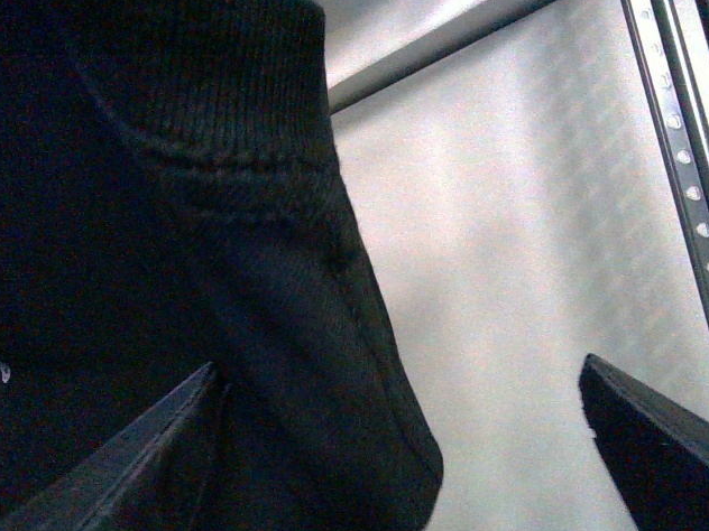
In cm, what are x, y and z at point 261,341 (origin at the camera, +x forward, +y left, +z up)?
(7.6, 1.6, -1.3)

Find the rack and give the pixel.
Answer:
(679, 130)

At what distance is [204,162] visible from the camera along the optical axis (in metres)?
0.07

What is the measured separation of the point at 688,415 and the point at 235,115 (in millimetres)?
91

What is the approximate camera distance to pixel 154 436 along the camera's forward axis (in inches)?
2.88

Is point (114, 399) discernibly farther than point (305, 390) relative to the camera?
Yes

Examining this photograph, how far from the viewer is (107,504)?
2.40 inches

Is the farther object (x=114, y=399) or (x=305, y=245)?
(x=114, y=399)

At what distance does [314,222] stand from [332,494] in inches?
1.95

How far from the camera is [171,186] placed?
0.219ft

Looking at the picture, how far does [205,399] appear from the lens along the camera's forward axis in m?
0.08

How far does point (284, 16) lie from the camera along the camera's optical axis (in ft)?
0.22

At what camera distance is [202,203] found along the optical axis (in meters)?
0.07

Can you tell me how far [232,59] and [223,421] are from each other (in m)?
0.07

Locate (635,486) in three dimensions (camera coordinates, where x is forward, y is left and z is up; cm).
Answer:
(8.4, -5.4, -4.2)

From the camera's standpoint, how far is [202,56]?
2.56 inches

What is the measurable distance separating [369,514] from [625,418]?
5.1cm
